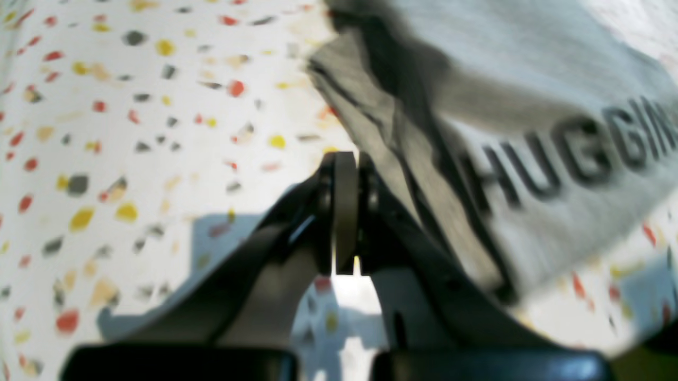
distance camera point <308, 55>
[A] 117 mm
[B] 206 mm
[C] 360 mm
[B] 206 mm
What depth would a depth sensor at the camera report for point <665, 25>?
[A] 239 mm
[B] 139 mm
[A] 239 mm
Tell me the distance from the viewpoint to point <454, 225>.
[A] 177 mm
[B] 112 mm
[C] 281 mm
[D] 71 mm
[A] 177 mm
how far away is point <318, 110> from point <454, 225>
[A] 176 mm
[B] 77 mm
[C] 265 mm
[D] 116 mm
[D] 116 mm
